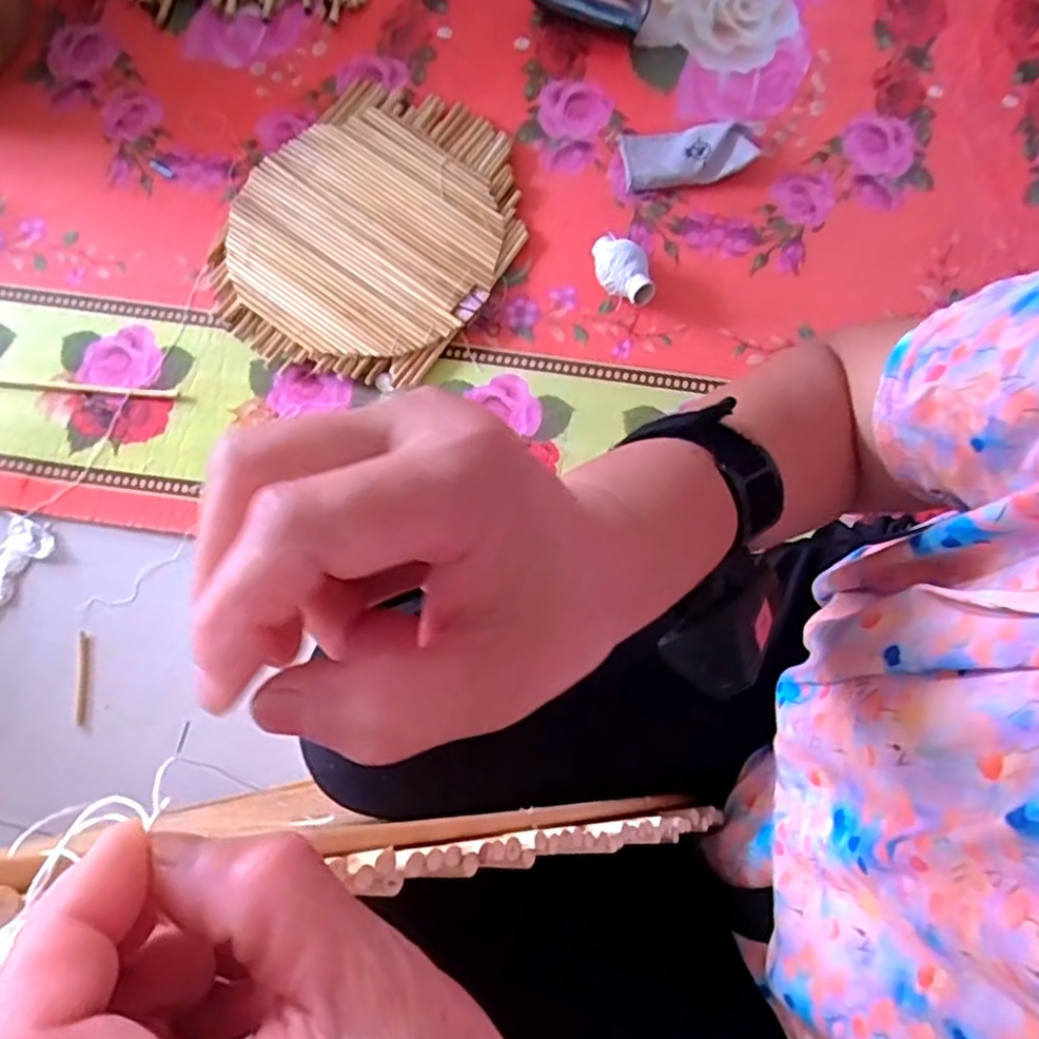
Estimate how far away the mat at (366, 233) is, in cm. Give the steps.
Edge pixels: (460, 103), (276, 361)
Physical span ~ 39.2 cm
Span in pixels = sqrt((460 - 276)**2 + (361 - 103)**2) = 317 px
Focal length ~ 710 px
Distance from the camera = focal length * physical span / span in pixels = 710 * 39.2 / 317 = 87.8 cm
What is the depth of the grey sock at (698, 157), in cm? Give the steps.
Edge pixels: (623, 165), (758, 147)
Physical span ~ 17.8 cm
Span in pixels = sqrt((758 - 623)**2 + (165 - 147)**2) = 136 px
Distance from the camera = focal length * physical span / span in pixels = 710 * 17.8 / 136 = 92.9 cm
